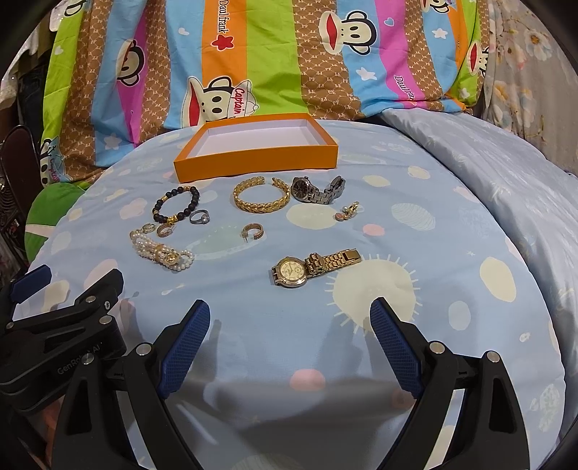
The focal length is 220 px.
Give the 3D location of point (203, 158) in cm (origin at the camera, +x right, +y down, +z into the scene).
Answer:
(-10.3, -10.1, 23.8)

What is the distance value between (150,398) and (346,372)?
3.98 inches

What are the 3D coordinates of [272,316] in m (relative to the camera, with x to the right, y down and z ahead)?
(-0.012, 0.046, 0.137)

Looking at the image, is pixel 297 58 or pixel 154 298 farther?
pixel 297 58

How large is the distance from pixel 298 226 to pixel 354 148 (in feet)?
0.700

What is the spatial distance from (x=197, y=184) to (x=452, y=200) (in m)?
0.323

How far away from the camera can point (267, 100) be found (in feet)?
1.708

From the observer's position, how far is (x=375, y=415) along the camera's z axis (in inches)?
3.48

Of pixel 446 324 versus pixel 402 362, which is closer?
pixel 402 362

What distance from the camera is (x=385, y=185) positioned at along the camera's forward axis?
0.808ft

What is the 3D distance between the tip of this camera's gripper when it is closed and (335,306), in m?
0.030

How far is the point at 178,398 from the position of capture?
0.095 metres

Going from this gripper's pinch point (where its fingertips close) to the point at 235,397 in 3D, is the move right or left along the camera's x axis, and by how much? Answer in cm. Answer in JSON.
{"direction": "left", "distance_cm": 3.1}

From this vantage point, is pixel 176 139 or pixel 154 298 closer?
pixel 154 298

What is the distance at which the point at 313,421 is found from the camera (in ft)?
0.295

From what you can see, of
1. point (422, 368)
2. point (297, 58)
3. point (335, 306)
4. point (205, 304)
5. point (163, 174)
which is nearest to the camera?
point (422, 368)

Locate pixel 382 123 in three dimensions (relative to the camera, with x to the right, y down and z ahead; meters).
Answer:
(0.244, -0.318, 0.496)

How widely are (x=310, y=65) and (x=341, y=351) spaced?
67.5 cm

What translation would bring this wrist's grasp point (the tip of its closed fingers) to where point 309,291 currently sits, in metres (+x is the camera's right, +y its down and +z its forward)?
(0.012, -0.004, 0.020)

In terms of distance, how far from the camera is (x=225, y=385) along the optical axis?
0.343ft

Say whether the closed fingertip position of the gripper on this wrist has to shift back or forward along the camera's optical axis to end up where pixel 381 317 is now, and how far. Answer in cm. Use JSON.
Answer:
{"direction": "back", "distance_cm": 3.0}

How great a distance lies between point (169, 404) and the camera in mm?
92

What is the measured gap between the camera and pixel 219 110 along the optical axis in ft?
1.635

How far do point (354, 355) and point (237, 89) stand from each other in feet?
2.129

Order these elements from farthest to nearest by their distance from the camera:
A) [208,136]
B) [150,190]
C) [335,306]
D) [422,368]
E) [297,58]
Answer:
[297,58]
[208,136]
[150,190]
[335,306]
[422,368]

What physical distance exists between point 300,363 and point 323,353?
0.015 meters

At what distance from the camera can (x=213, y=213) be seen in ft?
0.704
